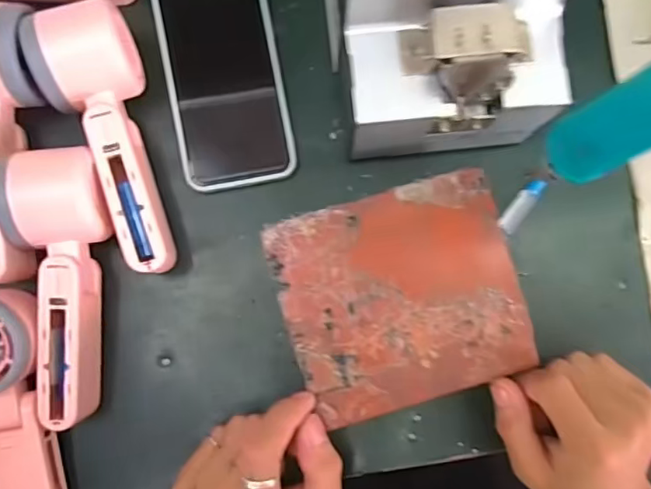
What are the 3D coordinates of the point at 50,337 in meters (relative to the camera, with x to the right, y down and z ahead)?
(-0.163, 0.056, 0.332)

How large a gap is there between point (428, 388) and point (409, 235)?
0.310 feet

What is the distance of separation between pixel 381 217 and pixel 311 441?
0.142m

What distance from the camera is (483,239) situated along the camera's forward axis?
0.341 m

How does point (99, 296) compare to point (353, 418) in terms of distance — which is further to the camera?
point (99, 296)

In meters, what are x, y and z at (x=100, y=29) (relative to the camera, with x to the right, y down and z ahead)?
(-0.131, -0.125, 0.341)

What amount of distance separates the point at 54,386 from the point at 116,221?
10.5 centimetres

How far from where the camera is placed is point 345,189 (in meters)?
0.386

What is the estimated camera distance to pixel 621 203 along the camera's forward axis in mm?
382

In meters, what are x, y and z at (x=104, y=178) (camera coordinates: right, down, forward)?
(-0.132, -0.039, 0.342)

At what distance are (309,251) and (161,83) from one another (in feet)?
0.507

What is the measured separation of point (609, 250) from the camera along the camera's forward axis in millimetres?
377

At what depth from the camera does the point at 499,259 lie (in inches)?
13.32

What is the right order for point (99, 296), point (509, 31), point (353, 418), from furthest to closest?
point (99, 296)
point (353, 418)
point (509, 31)

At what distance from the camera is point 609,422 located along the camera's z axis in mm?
306

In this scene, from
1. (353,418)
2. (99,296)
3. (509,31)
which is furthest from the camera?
(99,296)

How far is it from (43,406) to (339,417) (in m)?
0.176

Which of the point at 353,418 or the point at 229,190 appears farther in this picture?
the point at 229,190

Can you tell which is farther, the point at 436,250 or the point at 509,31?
the point at 436,250

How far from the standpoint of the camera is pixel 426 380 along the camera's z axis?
330 mm

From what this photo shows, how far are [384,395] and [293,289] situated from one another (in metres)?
0.085

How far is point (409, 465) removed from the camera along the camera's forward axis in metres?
0.363

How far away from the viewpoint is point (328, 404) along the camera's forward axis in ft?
1.070
